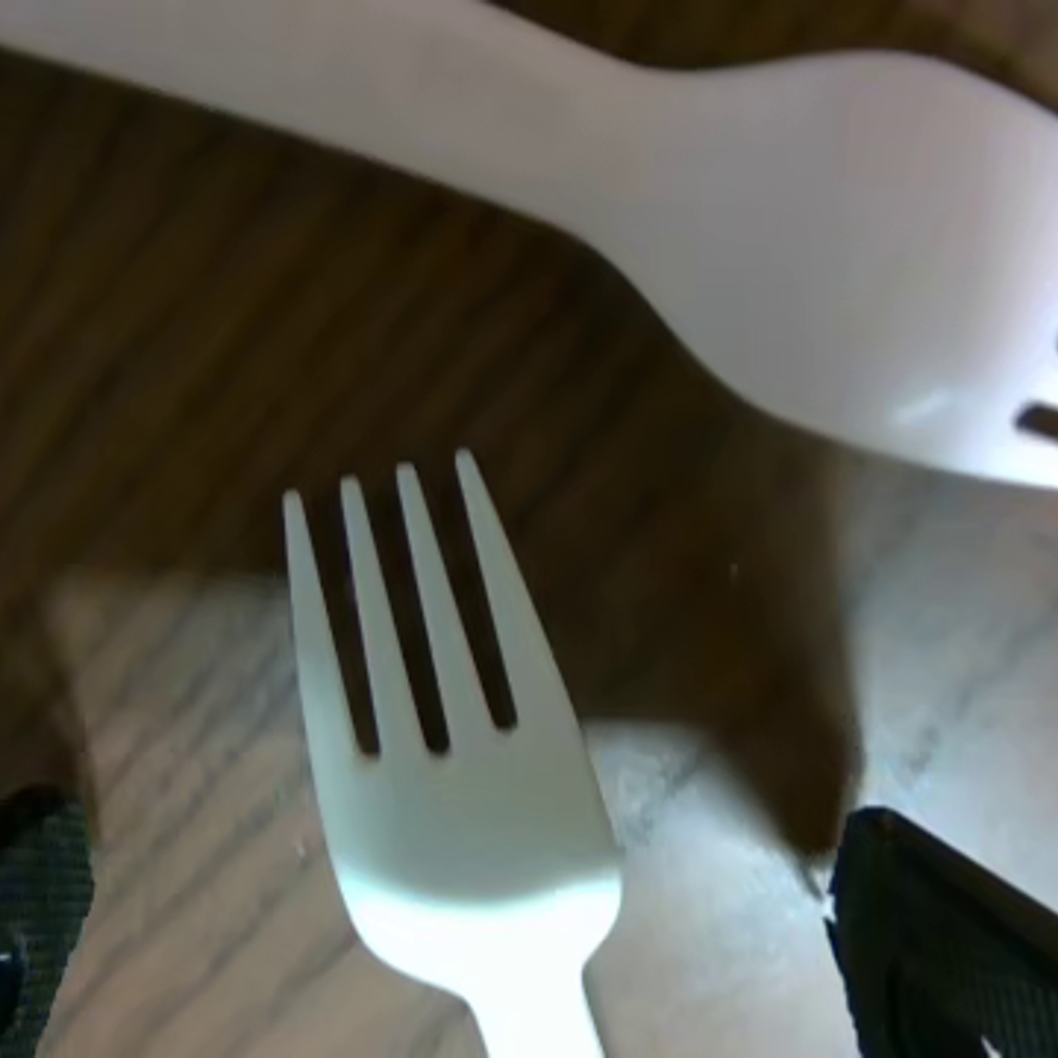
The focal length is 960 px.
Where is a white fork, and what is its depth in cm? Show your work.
Position in the image: (471, 847)
Edge pixels: (322, 812), (577, 733)
Apparent size = √((577 - 322)² + (812 - 733)²) = 267 px
Actual size ≈ 2.5 cm
Depth = focal length · actual size / apparent size = 960 · 2.5 / 267 = 9.0 cm
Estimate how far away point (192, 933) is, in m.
0.10
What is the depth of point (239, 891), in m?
0.10
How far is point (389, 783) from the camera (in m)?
0.09
